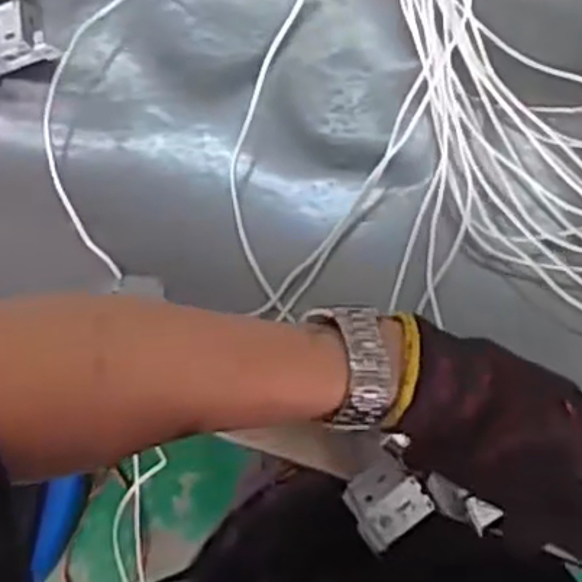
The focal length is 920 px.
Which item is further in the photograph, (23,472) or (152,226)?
(152,226)

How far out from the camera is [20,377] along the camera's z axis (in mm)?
356

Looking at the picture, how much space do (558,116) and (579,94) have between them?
0.022 meters

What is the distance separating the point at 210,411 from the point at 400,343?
0.088 m

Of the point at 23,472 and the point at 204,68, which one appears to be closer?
the point at 23,472

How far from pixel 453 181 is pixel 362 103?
0.087 meters

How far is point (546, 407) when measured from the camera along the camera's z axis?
0.414 meters

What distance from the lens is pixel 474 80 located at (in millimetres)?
543

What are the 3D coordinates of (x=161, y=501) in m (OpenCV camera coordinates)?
(-0.178, 0.290, 1.300)

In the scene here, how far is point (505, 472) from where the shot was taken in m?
0.407

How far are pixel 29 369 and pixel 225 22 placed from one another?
0.329m

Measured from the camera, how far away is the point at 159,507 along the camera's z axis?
4.264 ft

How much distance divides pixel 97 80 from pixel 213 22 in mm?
85

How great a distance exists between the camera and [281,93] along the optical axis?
23.47 inches

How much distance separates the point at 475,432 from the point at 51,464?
177mm

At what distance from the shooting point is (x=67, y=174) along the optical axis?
0.569 m

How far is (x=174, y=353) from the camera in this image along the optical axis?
382 millimetres

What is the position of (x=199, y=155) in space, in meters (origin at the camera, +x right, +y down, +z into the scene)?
(-0.057, -0.085, 0.574)

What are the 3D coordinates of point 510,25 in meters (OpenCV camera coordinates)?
(0.148, -0.179, 0.604)

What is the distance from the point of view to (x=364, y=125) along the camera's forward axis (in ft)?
1.901

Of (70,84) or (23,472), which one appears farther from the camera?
(70,84)
